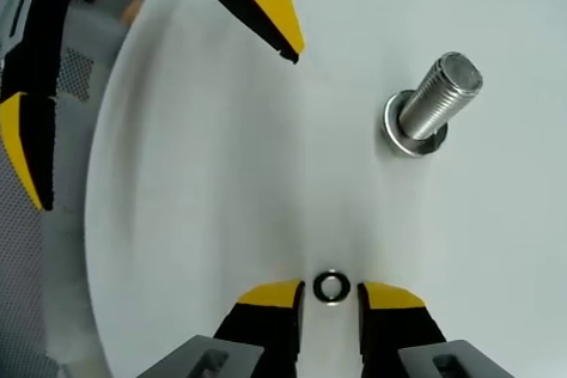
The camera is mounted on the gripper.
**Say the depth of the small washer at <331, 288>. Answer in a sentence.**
From the viewpoint of this photo, the small washer at <331, 288> is 0.124 m away.

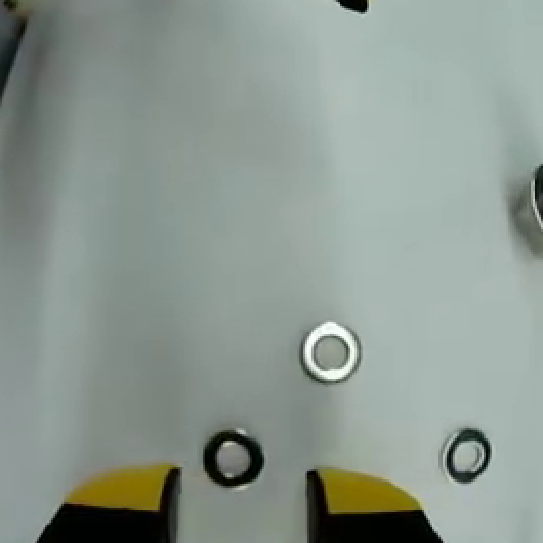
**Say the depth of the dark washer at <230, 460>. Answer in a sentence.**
From the viewpoint of this photo, the dark washer at <230, 460> is 0.132 m away.

